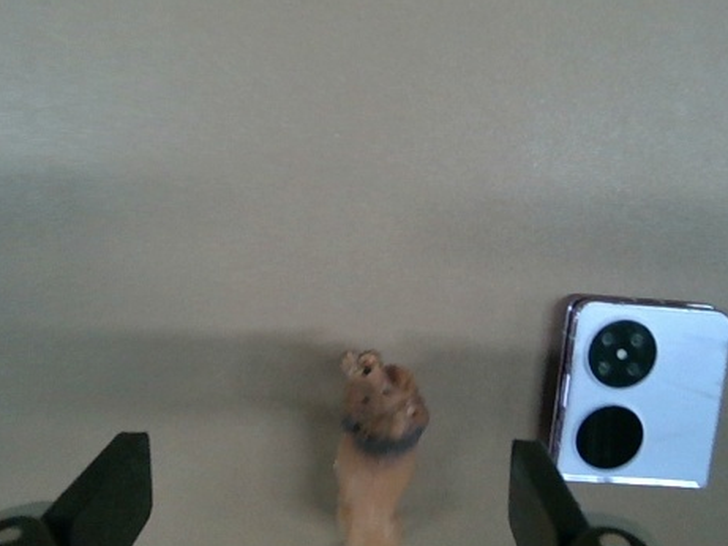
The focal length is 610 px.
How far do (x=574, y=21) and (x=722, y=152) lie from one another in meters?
0.091

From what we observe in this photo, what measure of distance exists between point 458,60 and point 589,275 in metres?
0.114

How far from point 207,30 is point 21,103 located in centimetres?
8.6

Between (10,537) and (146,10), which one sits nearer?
(10,537)

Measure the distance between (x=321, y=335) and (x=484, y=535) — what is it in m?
0.127

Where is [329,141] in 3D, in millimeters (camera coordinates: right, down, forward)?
(-15, -58, 267)

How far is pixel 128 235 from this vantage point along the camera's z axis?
0.271 m

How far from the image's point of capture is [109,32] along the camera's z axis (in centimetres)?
25.6

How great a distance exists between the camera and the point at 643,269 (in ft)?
0.919

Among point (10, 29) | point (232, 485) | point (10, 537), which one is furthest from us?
point (232, 485)

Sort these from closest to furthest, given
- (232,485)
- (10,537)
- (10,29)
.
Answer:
(10,537) < (10,29) < (232,485)

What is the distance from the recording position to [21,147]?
26.3 cm

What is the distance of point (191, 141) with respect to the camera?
0.265 metres

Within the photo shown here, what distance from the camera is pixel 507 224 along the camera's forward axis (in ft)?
0.902

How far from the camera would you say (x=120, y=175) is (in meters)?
0.266

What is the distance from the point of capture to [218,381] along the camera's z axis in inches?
11.14

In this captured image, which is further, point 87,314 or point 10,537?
point 87,314

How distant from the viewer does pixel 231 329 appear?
0.279 meters

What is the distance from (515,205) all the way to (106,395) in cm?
20.5

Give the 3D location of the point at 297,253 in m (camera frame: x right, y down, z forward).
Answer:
(-0.030, -0.009, 0.274)

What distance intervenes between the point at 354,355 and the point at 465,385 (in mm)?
54

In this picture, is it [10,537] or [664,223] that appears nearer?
[10,537]

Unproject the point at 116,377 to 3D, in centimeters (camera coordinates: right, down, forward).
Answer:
(-11.3, 4.8, 28.1)
